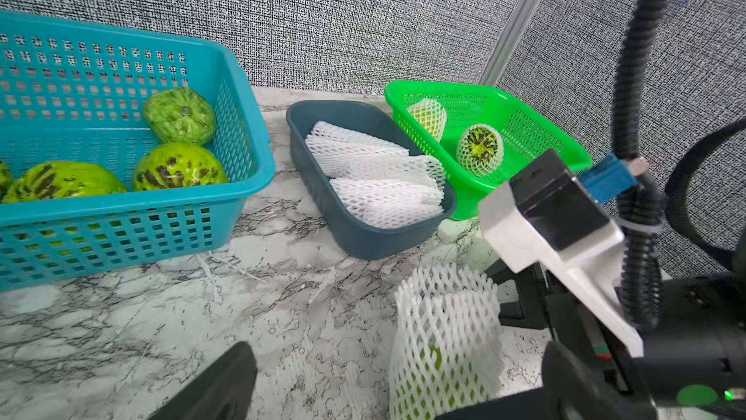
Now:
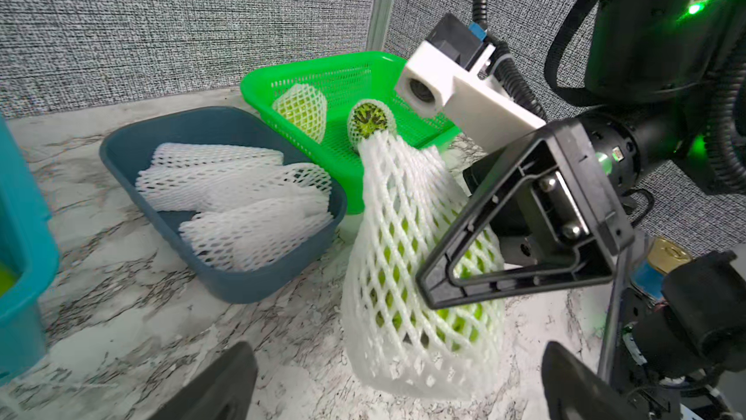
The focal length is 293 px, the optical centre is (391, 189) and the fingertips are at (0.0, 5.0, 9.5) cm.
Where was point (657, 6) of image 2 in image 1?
out of view
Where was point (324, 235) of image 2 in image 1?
[433, 223]
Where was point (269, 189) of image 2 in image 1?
[396, 172]
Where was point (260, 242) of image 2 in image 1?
[386, 211]
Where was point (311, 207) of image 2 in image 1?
[428, 197]
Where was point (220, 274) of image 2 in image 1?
[357, 222]
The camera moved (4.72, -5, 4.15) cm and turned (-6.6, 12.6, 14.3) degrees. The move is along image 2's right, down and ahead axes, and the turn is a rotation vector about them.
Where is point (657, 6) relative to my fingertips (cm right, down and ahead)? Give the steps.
Same point in image 1: out of view, so can't triangulate
Depth: about 13.3 cm
Right of the camera: about 12.0 cm
Down from the camera: about -7.8 cm
Offset = (right, down, depth) - fingertips = (12.0, -7.8, 13.3) - (0.0, 5.0, 9.5) = (12.0, -12.8, 3.8) cm
Is that point where the fingertips would close? no
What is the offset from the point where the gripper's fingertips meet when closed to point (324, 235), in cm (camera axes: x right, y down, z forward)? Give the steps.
Same point in image 1: (433, 223)
Lens distortion: small
With the camera's turn undone = (433, 223) rotated by (6.6, -12.6, -14.3) degrees = (372, 186)
Shift in y = 186 - 235 = -49 px
Pixels from centre = 186 - 189 = -3 px
Depth = (focal length * move down - pixels from centre * move ahead) / shift = (293 * (-5) - (-3) * 4.15) / (-49) = (-1465 - (-12.45)) / (-49) = -1452.55 / (-49) = 29.6 cm
Right of the camera: about -6.7 cm
Down from the camera: about 4.4 cm
Offset = (right, down, depth) - fingertips = (-6.7, 4.4, 29.6) - (0.0, 5.0, 9.5) = (-6.7, -0.6, 20.1) cm
Is that point where the fingertips would close? no
